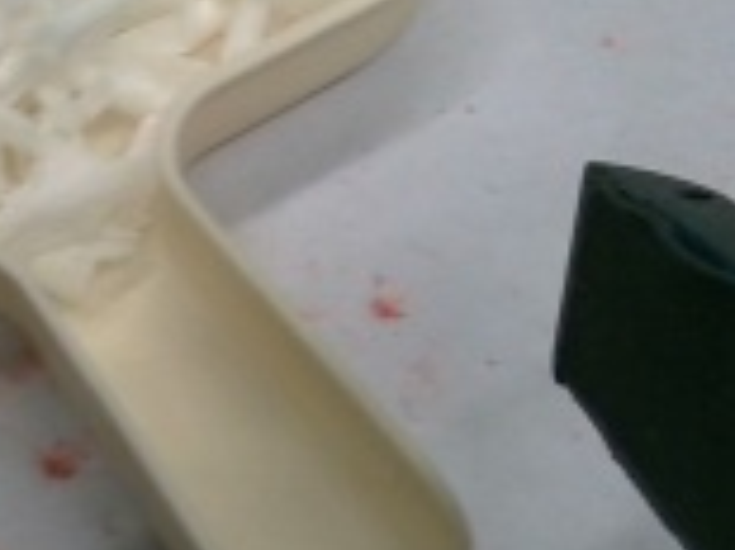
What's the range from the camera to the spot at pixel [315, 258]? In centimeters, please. roughly 15.2 centimeters
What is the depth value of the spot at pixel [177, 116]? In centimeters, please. roughly 14.2 centimeters
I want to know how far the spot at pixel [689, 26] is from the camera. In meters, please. roughly 0.186 meters
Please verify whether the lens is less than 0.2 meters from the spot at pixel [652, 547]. yes
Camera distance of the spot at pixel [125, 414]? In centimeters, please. roughly 13.2 centimeters
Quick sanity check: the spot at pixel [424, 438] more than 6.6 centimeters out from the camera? yes
